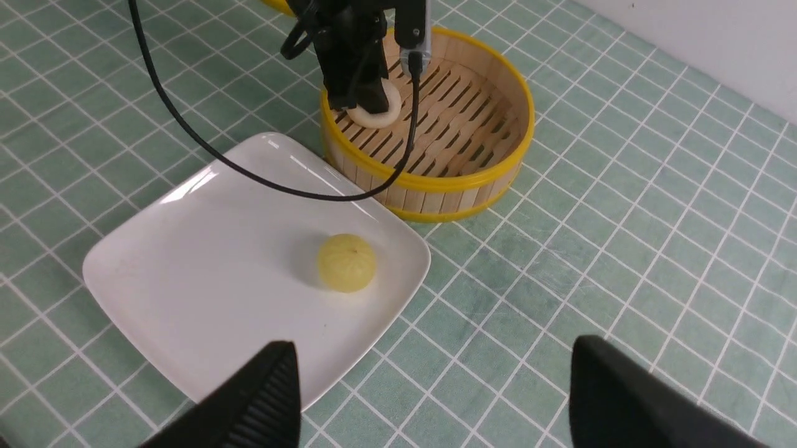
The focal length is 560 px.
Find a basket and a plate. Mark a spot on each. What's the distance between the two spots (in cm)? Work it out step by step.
Basket: at (474, 132), depth ≈ 62.1 cm
Plate: at (200, 274), depth ≈ 51.1 cm
Difference in the image plane ≈ 29.9 cm
Depth difference = 62.1 − 51.1 = 11.0 cm
Total distance = √(difference in the image plane² + depth difference²) = √(29.9² + 11.0²) = 31.9 cm
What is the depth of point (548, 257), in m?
0.577
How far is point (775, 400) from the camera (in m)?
0.523
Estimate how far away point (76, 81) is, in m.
0.620
